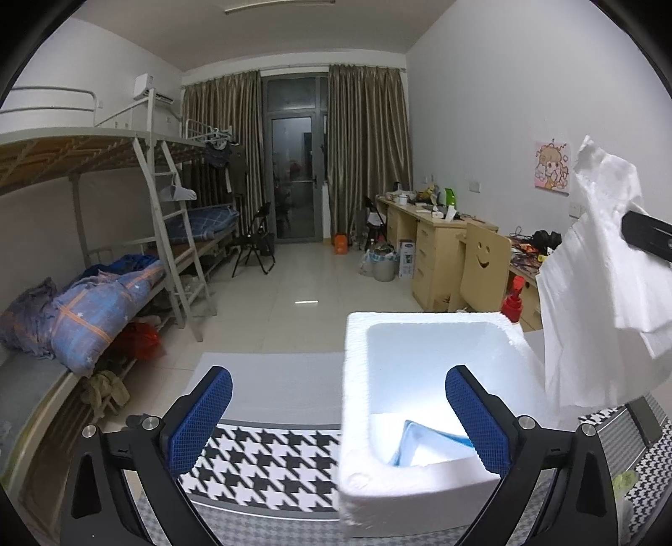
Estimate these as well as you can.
In this picture, how far from the camera is the bunk bed at 150,133? Reply in plain English.
=> About 4 ft.
In this picture, how far from the camera is the spot at 439,217? Reply in plain English.
=> About 6 ft.
In this picture, how far from the camera is the spot at 401,285? Reply in plain English.
=> About 8 ft.
In this picture, how far from the camera is the spot at 324,212? Reply in plain English.
=> About 12 ft.
Tell me which of the white foam box at 357,378 and the houndstooth cloth at 269,462 sits nearer to the lens. Reply in plain English.
=> The nearer one is the white foam box.
Find the distance between the spot at 387,103 and the camera. Reply in plain English.
=> Roughly 9 ft from the viewpoint.
which of the spot at 247,240 and the spot at 478,321 does the camera see from farther away
Reply in plain English.
=> It would be the spot at 247,240.
